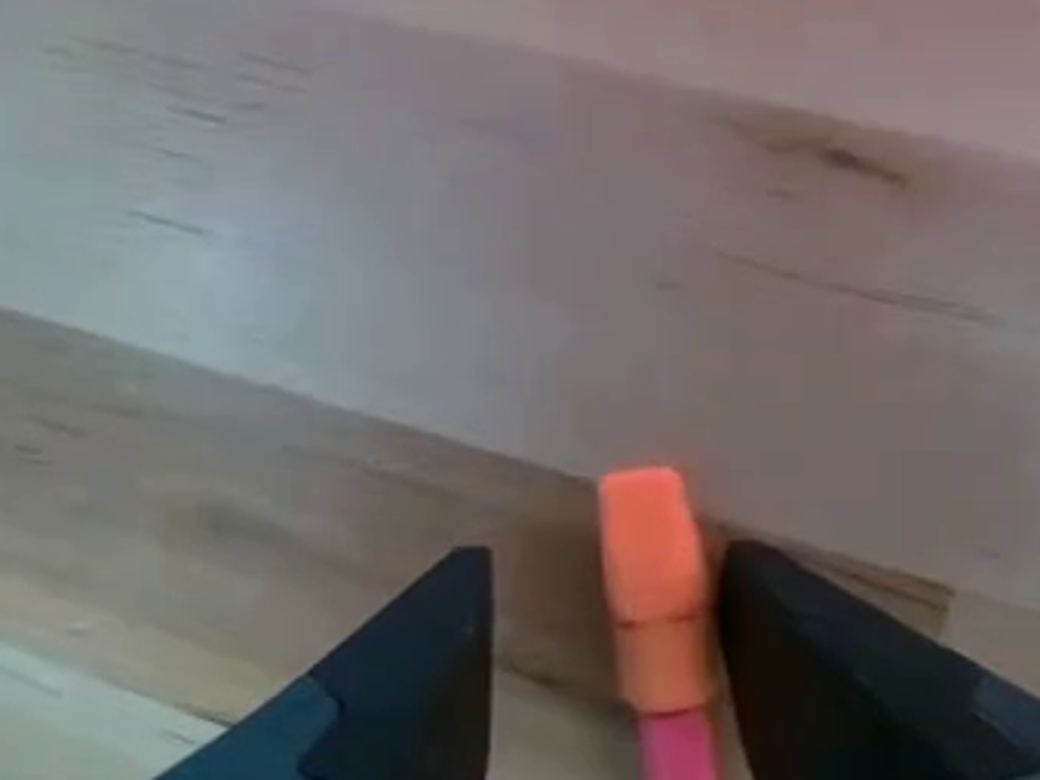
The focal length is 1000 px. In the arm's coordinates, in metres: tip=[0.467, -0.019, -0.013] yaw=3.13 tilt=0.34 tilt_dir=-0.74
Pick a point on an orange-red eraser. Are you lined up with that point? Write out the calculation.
Orange-red eraser: pixel (654, 588)
Spot straight below the gripper: (625, 589)
Error right in the image ≈ 0.005 m
Error up in the image ≈ 0.004 m
Image right, in the arm's axes = (cos(yaw), sin(yaw)) = (cos(3.13), sin(3.13)) = (-1.000, 0.012)
Image up, in the arm's axes = (-sin(yaw), cos(yaw)) = (-0.012, -1.000)
Move = error right × image right + error up × image up = 0.005 × (-1.000, 0.012) + 0.004 × (-0.012, -1.000) = (-0.005, -0.004) m
New position = tip + move = (0.467, -0.019) + (-0.005, -0.004) = (0.462, -0.023) m
Length of the move = √((-0.005)² + (-0.004)²) = 0.006 m
Lined up (within 0.02 m)? 0.006 < 0.02, so yes
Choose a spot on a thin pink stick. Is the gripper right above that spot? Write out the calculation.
Thin pink stick: pixel (676, 735)
Spot straight below the gripper: (625, 589)
Error right in the image ≈ 0.007 m
Error up in the image ≈ -0.011 m
Image right, in the arm's axes = (cos(yaw), sin(yaw)) = (cos(3.13), sin(3.13)) = (-1.000, 0.012)
Image up, in the arm's axes = (-sin(yaw), cos(yaw)) = (-0.012, -1.000)
Move = error right × image right + error up × image up = 0.007 × (-1.000, 0.012) + (-0.011) × (-0.012, -1.000) = (-0.007, 0.011) m
New position = tip + move = (0.467, -0.019) + (-0.007, 0.011) = (0.460, -0.008) m
Length of the move = √((-0.007)² + 0.011²) = 0.013 m
Lined up (within 0.02 m)? 0.013 < 0.02, so yes
